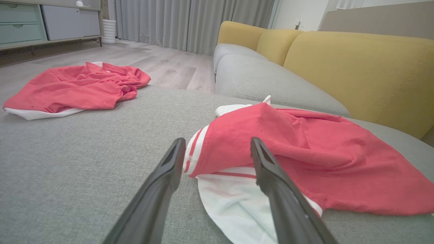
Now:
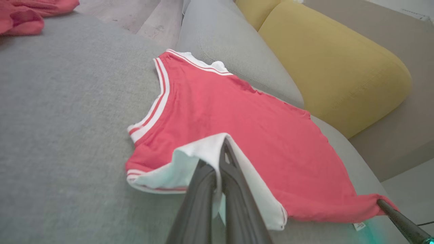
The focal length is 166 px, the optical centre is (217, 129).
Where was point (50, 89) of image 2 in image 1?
[148, 123]
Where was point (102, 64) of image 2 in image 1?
[173, 107]
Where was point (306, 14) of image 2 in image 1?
[323, 37]
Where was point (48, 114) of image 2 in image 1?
[150, 135]
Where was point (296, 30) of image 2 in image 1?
[319, 53]
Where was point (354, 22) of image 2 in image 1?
[376, 27]
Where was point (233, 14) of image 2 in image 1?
[256, 59]
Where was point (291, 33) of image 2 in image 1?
[314, 57]
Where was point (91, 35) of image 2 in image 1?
[162, 94]
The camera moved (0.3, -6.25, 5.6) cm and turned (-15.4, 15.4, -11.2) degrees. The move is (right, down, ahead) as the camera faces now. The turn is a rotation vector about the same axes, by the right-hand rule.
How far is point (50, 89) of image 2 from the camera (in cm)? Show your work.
Same point in image 1: (148, 123)
Lens distortion: too large to triangulate
Estimated depth: about 15.9 cm
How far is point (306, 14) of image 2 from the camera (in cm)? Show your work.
Same point in image 1: (323, 37)
Lens distortion: small
Corrected for the turn = (323, 37) rotated by (15.4, -15.4, 11.2) degrees = (301, 9)
Shift in x = 301 - 306 = -5 px, too small to triangulate
Estimated depth: about 100.3 cm
